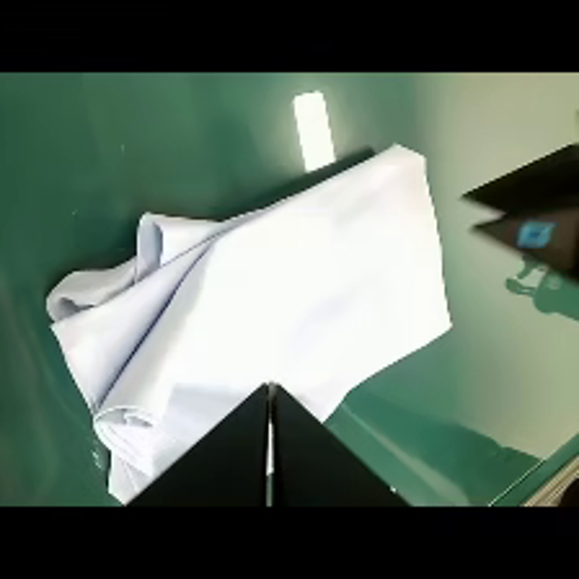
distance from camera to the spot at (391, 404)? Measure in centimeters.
56.2 cm
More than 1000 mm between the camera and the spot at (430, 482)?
no
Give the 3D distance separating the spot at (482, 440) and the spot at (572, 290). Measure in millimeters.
208 mm
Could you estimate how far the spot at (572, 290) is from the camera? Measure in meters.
0.705 m
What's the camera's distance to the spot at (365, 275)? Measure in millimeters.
462 mm
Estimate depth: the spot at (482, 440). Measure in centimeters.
64.6 cm
